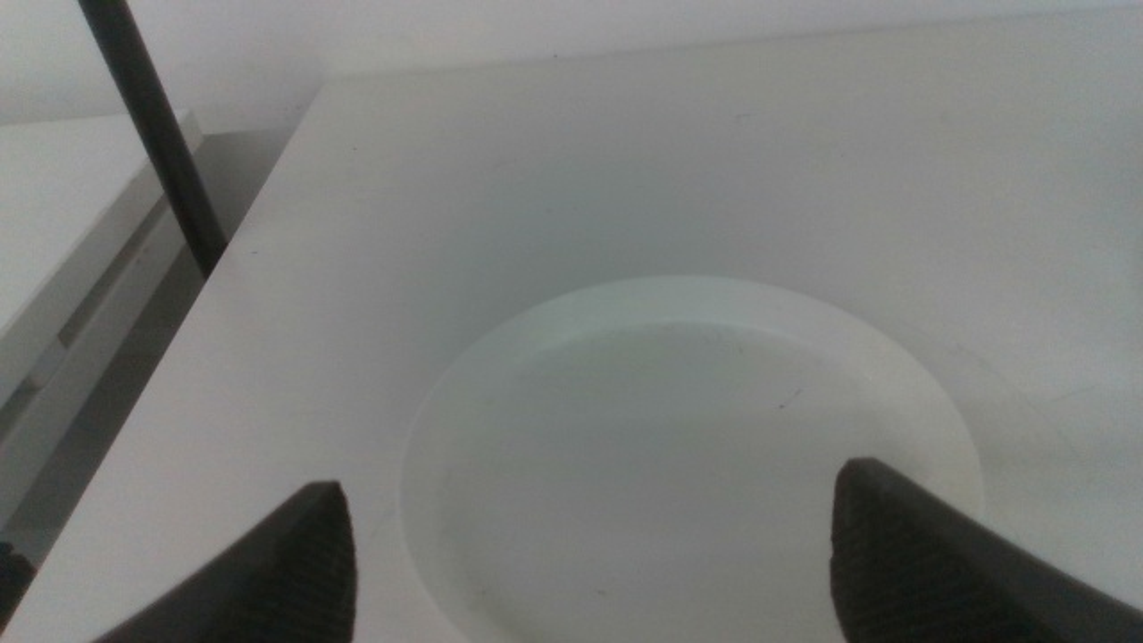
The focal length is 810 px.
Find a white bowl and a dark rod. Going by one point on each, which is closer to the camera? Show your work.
White bowl: at (695, 445), depth ≈ 28.7 cm
Dark rod: at (154, 124), depth ≈ 38.7 cm
Depths: 28.7 < 38.7
Answer: white bowl
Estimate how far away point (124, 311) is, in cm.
49.1
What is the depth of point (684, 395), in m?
0.307
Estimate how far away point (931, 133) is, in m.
0.461
